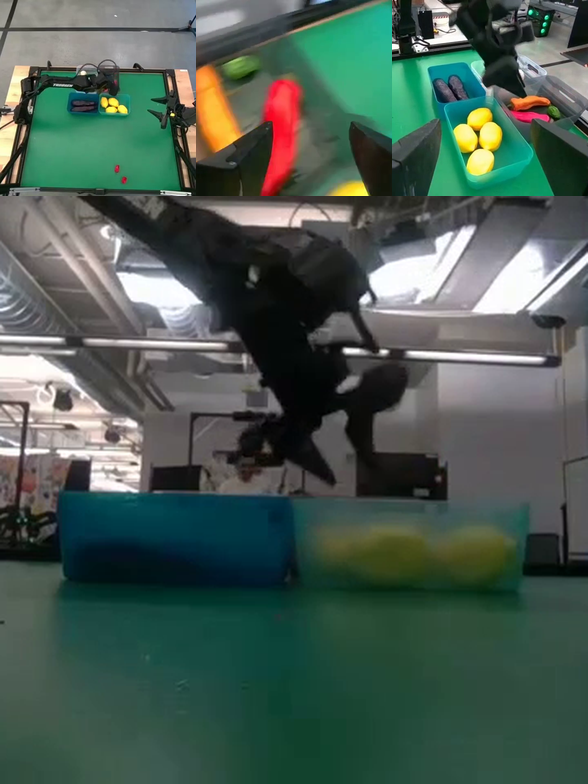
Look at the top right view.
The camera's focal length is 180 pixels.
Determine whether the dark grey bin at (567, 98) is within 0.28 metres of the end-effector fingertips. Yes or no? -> no
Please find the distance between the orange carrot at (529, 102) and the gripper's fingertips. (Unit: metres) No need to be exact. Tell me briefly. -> Approximately 0.41 metres.
